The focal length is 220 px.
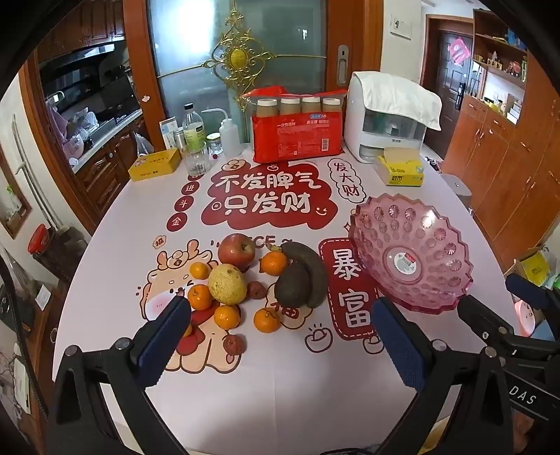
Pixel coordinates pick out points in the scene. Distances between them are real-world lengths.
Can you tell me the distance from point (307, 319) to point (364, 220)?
213 mm

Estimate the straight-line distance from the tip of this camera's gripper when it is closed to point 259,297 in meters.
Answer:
0.22

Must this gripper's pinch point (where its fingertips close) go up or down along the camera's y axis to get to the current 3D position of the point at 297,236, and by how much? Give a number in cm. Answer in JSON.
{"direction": "up", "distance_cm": 3.7}

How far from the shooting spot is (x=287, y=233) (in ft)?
1.45

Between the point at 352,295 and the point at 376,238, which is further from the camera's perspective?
the point at 376,238

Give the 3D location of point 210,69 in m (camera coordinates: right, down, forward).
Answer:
(-0.230, -0.569, 0.538)

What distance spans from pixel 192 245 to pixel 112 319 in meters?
0.24

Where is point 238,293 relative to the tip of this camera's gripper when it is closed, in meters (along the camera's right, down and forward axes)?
(-0.059, 0.047, 0.173)

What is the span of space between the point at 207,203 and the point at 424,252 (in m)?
0.52

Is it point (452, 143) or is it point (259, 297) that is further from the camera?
point (452, 143)

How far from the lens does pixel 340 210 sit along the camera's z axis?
485 mm

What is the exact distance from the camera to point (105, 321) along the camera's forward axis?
0.31m

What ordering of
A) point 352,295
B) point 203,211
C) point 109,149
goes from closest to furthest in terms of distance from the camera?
point 352,295 → point 203,211 → point 109,149

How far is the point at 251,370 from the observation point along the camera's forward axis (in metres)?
0.27

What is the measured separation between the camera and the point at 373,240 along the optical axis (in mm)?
400

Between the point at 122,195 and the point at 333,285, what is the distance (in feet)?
2.27

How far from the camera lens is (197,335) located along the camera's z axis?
30.7cm

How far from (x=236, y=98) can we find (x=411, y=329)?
0.80 m

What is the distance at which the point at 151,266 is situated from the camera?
0.40 m

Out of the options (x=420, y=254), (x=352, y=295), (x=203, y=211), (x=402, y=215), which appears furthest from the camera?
(x=203, y=211)

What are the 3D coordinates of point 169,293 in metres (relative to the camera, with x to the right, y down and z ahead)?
(-0.204, 0.105, 0.356)

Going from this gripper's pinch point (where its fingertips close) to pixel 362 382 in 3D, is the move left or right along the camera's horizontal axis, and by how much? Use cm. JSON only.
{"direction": "right", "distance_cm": 12.5}

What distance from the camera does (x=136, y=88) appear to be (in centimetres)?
50.8

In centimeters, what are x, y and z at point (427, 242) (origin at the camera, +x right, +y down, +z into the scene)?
(32.4, 1.2, 38.7)

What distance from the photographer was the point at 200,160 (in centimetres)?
57.8
